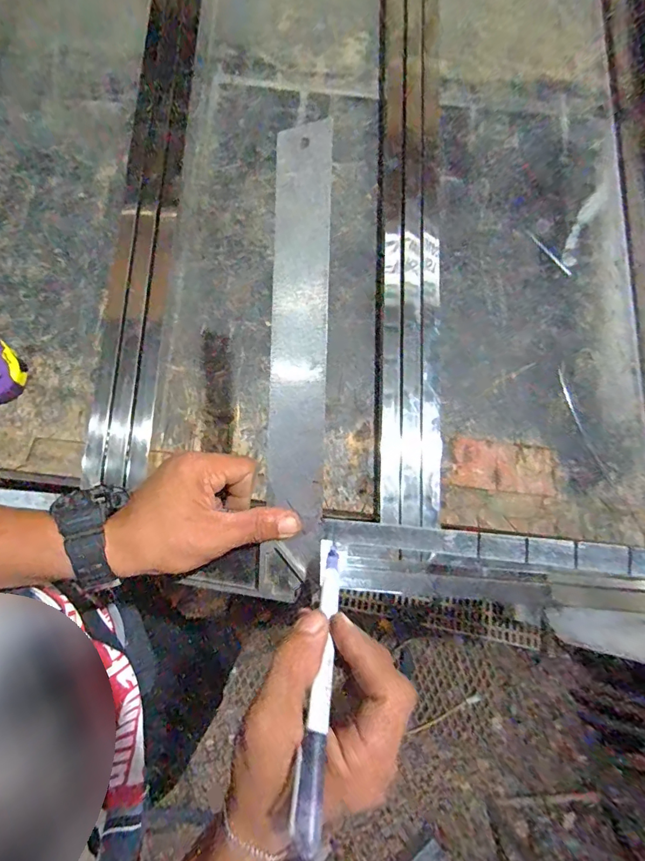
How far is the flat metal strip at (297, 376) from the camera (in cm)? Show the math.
Edges: (308, 122), (294, 572)
True size ≈ 32.9 cm
Size in pixels = √((308 - 294)² + (572 - 122)²) = 450 px
Focal length ≈ 430 px
Distance from the camera = focal length · true size / size in pixels = 430 · 32.9 / 450 = 31.4 cm
